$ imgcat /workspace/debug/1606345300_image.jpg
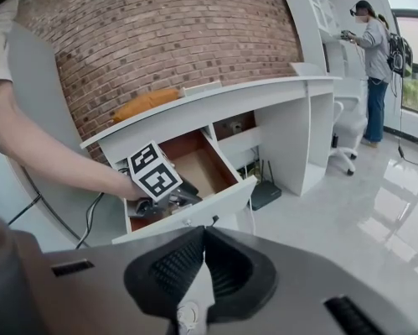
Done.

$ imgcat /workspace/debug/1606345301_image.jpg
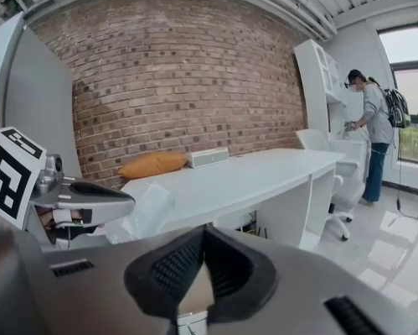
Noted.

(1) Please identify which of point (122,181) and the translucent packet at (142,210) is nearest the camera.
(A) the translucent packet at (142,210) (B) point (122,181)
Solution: A
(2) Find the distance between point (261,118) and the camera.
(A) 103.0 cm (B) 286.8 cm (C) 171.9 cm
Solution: A
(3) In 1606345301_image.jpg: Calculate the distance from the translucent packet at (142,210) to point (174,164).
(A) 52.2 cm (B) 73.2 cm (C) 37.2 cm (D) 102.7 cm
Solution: A
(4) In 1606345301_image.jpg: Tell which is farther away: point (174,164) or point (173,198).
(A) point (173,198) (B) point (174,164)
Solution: B
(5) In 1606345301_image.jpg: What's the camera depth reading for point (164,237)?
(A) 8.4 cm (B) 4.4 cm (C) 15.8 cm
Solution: A
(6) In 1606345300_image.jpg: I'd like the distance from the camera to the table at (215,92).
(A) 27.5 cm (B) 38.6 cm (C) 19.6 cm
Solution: A
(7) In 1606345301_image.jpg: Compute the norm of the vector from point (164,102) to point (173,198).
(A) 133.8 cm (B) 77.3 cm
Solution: B
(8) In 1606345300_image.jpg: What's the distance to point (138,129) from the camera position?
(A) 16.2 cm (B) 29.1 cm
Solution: B
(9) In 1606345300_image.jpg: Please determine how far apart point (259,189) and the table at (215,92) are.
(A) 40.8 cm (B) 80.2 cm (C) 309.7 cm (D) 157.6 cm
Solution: B
